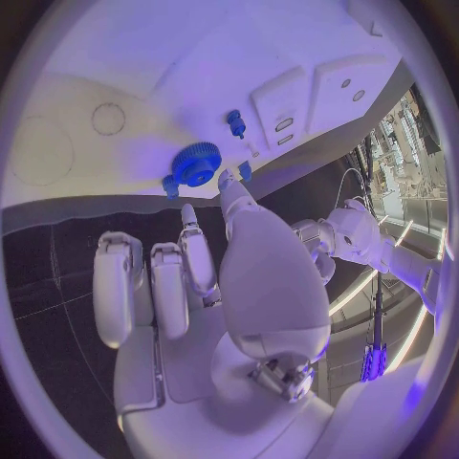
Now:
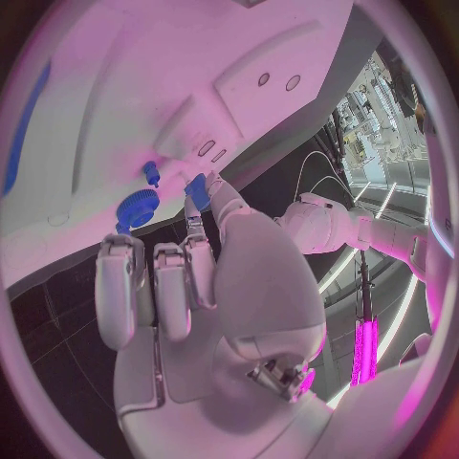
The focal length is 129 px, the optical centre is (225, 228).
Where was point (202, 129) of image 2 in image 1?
[293, 102]
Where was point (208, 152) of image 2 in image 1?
[282, 130]
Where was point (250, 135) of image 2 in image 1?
[314, 129]
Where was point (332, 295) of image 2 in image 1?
[336, 324]
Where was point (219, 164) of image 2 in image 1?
[278, 151]
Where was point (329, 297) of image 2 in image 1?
[332, 325]
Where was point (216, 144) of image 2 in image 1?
[291, 126]
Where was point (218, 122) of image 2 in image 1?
[303, 104]
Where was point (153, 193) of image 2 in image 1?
[220, 152]
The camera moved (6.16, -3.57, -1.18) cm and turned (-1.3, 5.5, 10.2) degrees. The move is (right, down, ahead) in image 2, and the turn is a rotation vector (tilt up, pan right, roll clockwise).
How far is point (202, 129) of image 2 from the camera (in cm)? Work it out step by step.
Same point in image 1: (293, 102)
Lens distortion: too large to triangulate
Depth: about 10.9 cm
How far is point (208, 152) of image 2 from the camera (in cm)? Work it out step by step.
Same point in image 1: (282, 130)
Lens distortion: too large to triangulate
Depth: about 15.1 cm
